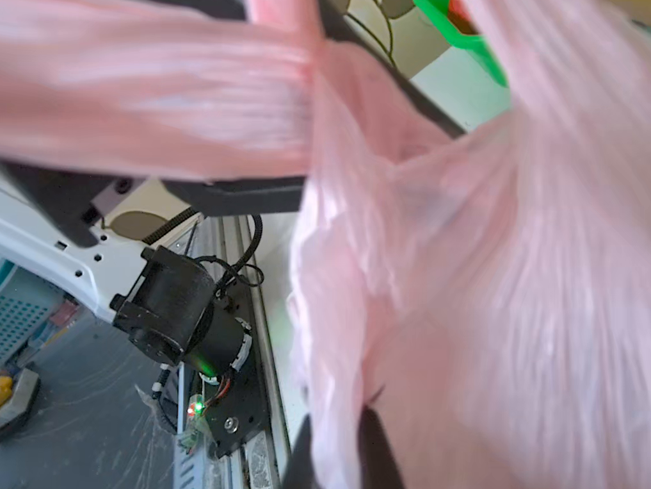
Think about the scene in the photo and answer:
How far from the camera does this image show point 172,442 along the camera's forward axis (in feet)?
1.603

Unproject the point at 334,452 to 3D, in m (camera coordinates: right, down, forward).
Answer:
(0.002, 0.034, 0.080)

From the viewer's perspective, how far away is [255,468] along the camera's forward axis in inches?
16.24

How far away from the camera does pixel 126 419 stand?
1.827 ft

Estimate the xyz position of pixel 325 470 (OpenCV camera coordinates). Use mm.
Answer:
(0, 35, 78)

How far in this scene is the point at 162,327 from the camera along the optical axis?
1.318 feet

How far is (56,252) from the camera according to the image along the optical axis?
1.236 ft

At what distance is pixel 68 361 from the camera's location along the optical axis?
2.365ft

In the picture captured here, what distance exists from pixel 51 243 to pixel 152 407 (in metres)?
0.239

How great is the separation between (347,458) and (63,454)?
645mm

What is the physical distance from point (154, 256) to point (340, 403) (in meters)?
0.375

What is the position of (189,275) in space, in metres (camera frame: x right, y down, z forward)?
(-0.132, 0.026, 0.432)

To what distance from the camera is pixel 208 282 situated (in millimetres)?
448

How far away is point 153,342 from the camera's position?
404mm

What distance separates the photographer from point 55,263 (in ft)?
1.245
